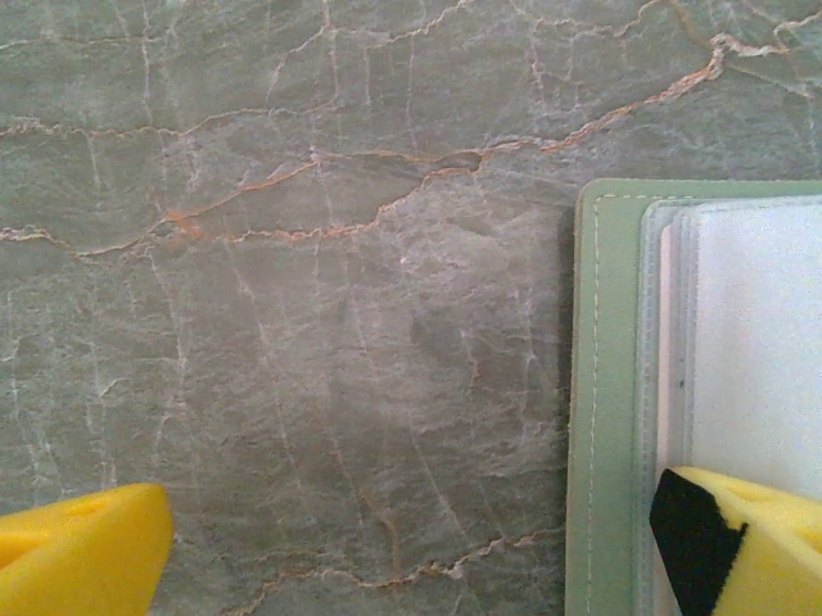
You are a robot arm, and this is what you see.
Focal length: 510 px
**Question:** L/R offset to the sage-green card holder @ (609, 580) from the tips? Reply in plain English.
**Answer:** That's 4.0 cm right.

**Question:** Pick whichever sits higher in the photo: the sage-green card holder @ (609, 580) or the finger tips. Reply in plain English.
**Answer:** In the photo, the finger tips appear higher than the sage-green card holder @ (609, 580).

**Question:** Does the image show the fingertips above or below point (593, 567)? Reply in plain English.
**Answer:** In the image, the fingertips are above point (593, 567).

